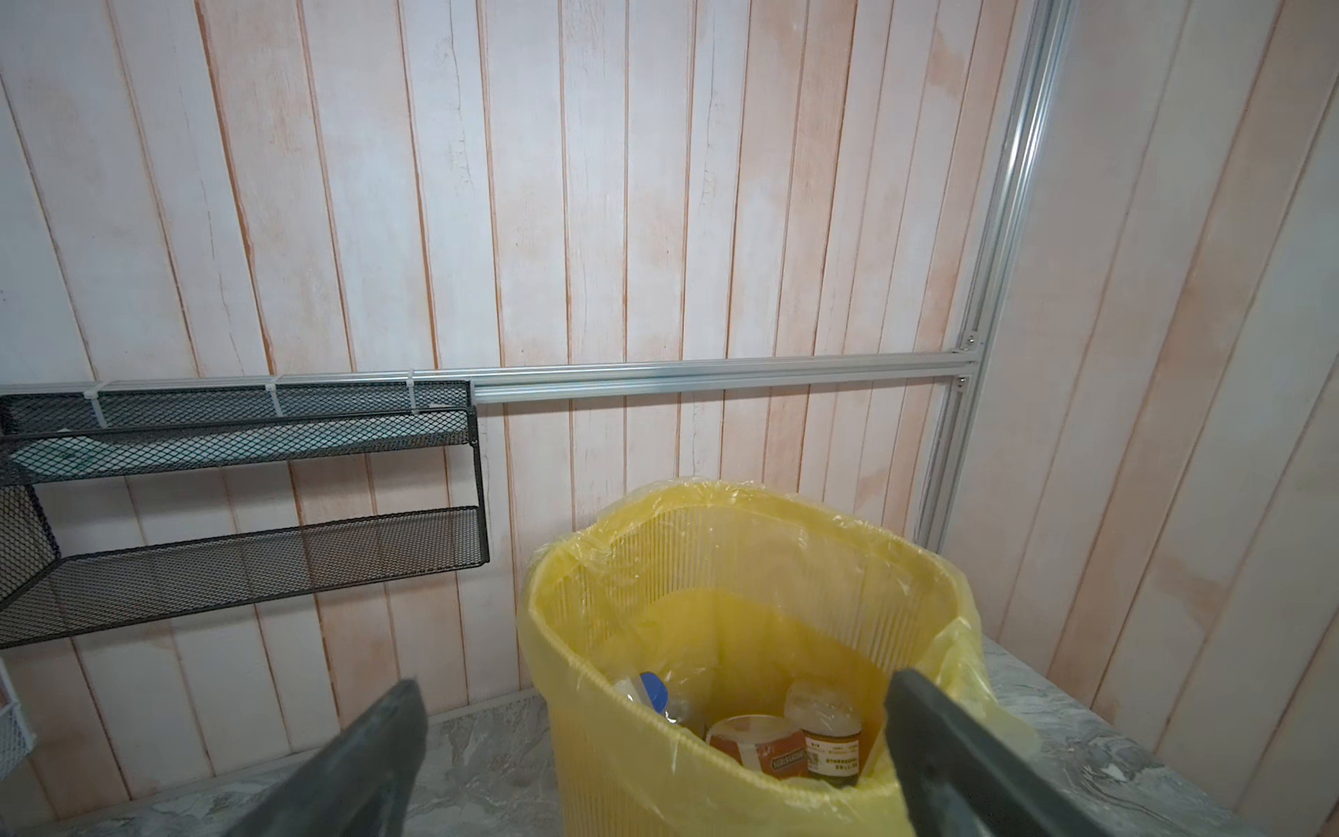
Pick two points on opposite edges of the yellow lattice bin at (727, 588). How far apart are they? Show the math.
True span ≈ 23.4 cm
Edge pixels: (525, 657), (983, 659)
Apparent span = √((983 − 525)² + (659 − 657)²) = 458 px
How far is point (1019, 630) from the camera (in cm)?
71.2
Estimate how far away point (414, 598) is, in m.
0.53
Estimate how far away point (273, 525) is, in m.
0.46
